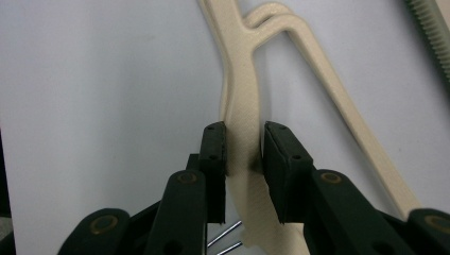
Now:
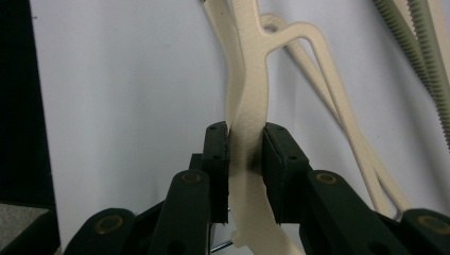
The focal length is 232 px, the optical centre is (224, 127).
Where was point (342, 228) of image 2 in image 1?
on the gripper
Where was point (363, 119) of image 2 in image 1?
[386, 126]
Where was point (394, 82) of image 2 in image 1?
[423, 83]
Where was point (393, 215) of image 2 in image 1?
hidden
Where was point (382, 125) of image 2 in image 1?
[408, 134]
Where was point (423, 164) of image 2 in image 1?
out of view
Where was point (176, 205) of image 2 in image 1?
on the gripper
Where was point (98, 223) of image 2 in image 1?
on the gripper
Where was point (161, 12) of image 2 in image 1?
out of view
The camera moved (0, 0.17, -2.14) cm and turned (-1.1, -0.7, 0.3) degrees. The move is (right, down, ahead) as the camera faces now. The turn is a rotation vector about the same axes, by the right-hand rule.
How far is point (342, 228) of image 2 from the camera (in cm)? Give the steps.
Match in image 1: it moves with the camera, so can't triangulate
Estimated depth ≈ 4.9 cm
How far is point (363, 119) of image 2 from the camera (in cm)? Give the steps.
Match in image 1: (386, 126)
Lens distortion: small
Corrected for the turn = (386, 126) rotated by (1.1, 0.7, -0.3) degrees = (390, 121)
Shift in x = 390 − 363 = 27 px
Pixels from centre = 390 − 224 = 166 px
Depth = (focal length × move right − pixels from centre × move ahead) / shift = (232 × 0 − 166 × (-2.14)) / 27 = (0 − (-355.24)) / 27 = 355.24 / 27 = 13.2 cm
